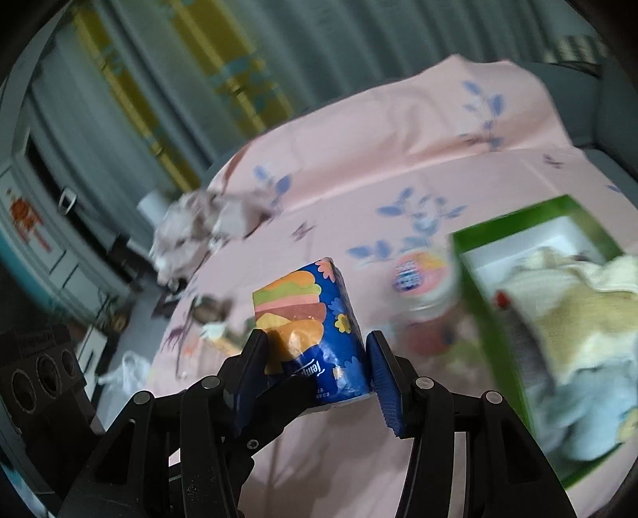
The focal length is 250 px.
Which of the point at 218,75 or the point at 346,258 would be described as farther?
the point at 218,75

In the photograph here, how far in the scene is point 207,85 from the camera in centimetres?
76.0

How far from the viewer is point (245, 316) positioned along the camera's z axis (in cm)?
42.7

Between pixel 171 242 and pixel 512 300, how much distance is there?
77.6 cm

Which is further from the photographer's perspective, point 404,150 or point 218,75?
point 218,75

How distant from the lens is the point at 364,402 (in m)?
0.238

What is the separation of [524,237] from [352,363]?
0.294 m

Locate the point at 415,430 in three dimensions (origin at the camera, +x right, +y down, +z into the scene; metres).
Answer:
(0.032, 0.051, 0.064)

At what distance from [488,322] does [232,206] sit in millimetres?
621

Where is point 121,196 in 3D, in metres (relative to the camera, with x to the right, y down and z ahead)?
(-1.250, -0.492, 1.151)

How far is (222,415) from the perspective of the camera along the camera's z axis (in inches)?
2.69

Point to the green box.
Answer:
(499, 314)

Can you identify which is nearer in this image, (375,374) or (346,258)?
(375,374)

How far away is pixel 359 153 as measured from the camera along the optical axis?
21.19 inches

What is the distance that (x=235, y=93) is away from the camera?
0.787 meters

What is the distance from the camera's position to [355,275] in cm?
37.2

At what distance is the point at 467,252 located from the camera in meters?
0.254

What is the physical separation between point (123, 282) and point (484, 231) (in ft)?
9.102
